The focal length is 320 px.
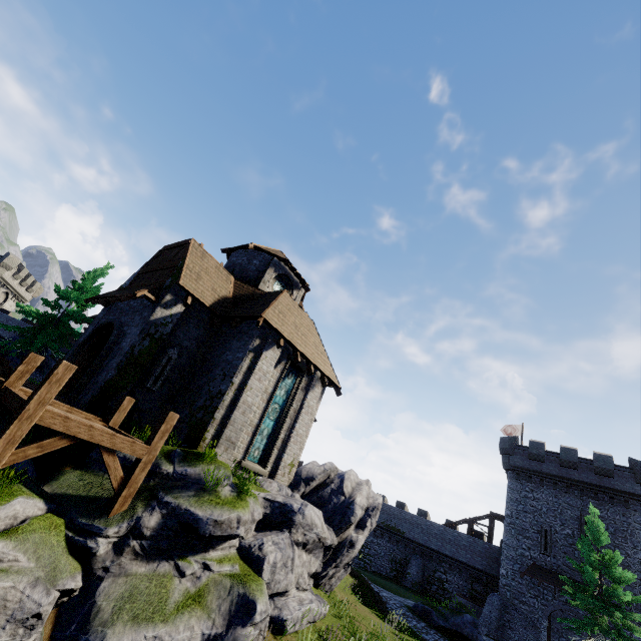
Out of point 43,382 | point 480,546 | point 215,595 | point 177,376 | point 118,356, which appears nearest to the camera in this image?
point 43,382

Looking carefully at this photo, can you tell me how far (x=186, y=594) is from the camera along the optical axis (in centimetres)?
812

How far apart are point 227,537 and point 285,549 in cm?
256

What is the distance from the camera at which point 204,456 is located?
35.2 feet

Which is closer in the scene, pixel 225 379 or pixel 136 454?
pixel 136 454

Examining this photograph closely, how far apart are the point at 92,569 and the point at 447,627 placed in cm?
2305

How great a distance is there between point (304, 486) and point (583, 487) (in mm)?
29316

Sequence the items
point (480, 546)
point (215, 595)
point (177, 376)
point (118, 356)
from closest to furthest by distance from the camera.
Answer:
point (215, 595)
point (118, 356)
point (177, 376)
point (480, 546)

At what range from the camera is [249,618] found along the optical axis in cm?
835

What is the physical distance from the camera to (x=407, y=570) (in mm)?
35031

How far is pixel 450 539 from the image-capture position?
34.9 meters

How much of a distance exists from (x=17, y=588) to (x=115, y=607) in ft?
6.94

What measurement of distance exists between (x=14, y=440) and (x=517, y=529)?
126 ft

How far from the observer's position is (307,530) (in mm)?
12148

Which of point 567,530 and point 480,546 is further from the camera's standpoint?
point 480,546

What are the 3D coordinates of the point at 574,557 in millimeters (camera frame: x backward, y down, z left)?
(-27406, 20255, -21711)

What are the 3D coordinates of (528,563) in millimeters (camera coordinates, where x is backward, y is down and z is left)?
(-28625, 21692, -18562)

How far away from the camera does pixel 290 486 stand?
607 inches

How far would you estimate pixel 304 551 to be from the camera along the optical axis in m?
12.7

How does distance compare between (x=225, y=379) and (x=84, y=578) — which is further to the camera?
(x=225, y=379)

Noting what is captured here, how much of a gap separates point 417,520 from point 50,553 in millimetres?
39568

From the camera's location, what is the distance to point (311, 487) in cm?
1603

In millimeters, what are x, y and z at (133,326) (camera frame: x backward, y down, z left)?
(-13648, 235, 7954)
